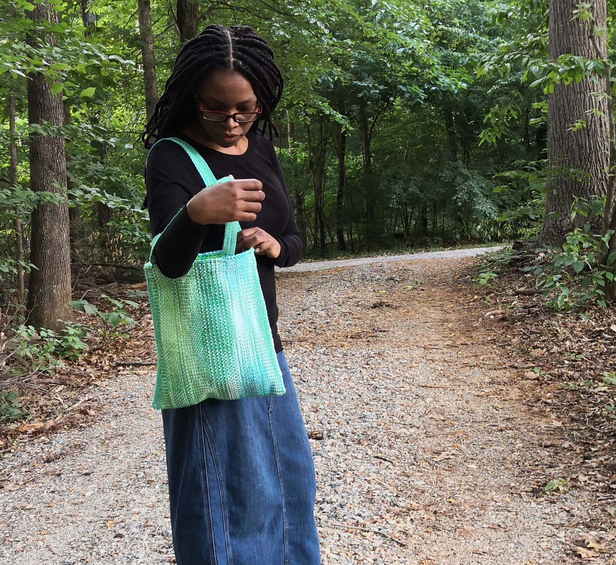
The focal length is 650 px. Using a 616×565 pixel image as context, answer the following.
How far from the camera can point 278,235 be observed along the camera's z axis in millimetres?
1975

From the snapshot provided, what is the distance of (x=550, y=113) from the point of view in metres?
7.51

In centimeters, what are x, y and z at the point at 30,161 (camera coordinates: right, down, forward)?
(-289, -126, 687)

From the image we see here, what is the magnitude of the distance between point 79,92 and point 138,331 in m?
2.95

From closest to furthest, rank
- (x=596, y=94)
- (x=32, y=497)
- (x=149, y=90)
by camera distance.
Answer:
(x=32, y=497), (x=596, y=94), (x=149, y=90)

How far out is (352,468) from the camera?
3892 millimetres

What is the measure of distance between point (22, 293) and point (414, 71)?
917 centimetres

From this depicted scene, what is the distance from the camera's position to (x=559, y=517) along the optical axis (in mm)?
3153

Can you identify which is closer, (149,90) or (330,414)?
(330,414)

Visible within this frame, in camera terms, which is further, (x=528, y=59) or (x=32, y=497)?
(x=528, y=59)

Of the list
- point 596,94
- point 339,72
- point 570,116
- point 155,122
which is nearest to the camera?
point 155,122

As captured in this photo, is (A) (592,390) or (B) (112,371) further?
(B) (112,371)

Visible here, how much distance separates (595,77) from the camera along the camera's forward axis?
7.07 meters

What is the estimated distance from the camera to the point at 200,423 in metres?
1.76

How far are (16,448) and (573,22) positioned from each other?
689 centimetres

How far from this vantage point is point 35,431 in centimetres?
530

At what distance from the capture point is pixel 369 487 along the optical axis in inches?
143

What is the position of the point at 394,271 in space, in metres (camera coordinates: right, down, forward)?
(1.30, -0.16, 9.72)

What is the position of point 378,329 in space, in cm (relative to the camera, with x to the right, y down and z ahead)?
(77, 52, 702)

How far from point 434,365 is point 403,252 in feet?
35.5

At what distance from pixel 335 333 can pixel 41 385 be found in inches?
117

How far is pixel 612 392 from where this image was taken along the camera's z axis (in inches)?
177

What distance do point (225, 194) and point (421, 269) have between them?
8.51 m
